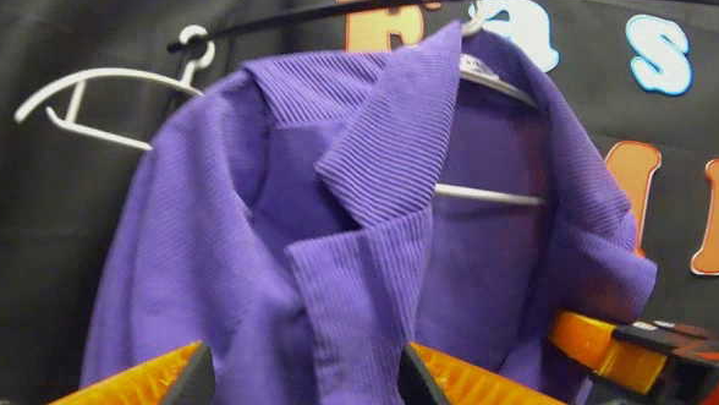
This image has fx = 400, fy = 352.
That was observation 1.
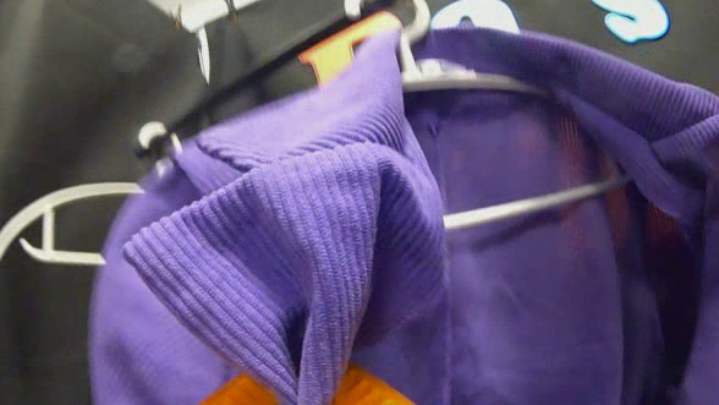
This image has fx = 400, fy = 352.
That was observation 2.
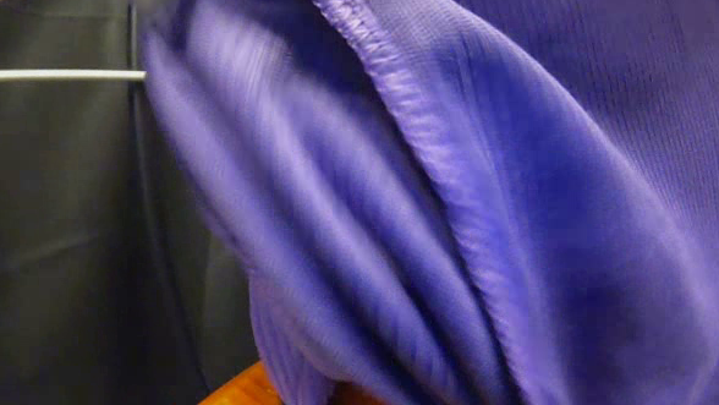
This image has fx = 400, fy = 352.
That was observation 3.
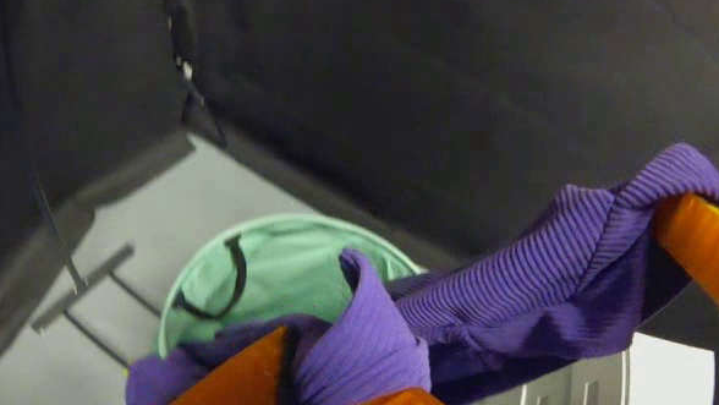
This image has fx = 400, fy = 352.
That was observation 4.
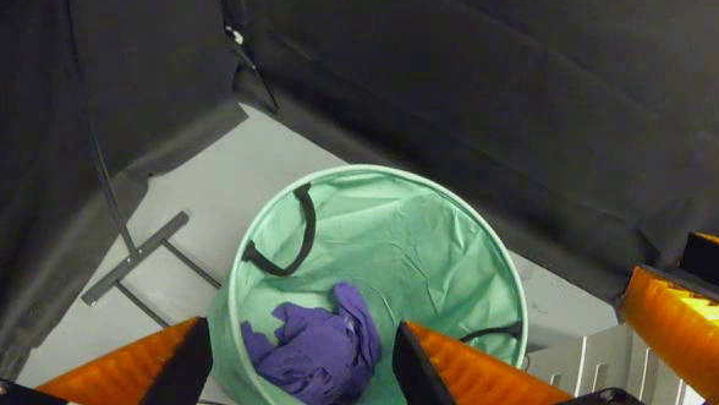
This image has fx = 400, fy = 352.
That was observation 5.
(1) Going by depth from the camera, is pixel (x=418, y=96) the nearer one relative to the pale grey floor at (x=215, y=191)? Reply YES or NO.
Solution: YES
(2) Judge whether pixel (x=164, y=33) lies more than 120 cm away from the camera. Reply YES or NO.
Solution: NO
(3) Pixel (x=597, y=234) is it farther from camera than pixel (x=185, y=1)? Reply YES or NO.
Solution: YES
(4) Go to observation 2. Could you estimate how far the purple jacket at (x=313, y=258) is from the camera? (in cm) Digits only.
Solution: 9.9
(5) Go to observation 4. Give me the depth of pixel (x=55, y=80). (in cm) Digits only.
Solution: 51.5
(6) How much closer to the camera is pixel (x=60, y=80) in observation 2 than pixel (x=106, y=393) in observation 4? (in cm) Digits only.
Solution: 13.4
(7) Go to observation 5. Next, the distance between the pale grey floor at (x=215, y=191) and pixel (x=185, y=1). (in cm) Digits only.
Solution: 51.5
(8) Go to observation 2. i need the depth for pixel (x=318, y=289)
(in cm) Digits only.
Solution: 10.0
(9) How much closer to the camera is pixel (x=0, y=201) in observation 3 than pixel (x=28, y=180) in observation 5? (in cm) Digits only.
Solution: 22.3
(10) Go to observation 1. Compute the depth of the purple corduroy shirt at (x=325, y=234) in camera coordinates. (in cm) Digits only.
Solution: 24.3
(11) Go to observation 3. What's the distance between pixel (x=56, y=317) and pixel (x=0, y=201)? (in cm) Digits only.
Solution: 16.3
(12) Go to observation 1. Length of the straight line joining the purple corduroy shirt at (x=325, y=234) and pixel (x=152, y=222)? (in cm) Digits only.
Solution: 11.1
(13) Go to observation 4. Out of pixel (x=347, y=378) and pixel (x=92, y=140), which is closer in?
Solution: pixel (x=347, y=378)
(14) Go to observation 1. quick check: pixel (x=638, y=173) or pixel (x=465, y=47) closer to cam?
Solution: pixel (x=465, y=47)
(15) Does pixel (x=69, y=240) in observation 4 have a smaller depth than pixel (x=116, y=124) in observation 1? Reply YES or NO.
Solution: NO
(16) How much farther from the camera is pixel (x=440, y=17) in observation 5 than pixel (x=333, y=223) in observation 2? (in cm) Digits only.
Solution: 51.8
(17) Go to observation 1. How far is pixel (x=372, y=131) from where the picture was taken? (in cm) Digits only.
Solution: 23.6
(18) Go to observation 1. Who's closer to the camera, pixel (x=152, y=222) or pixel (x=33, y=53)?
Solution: pixel (x=152, y=222)
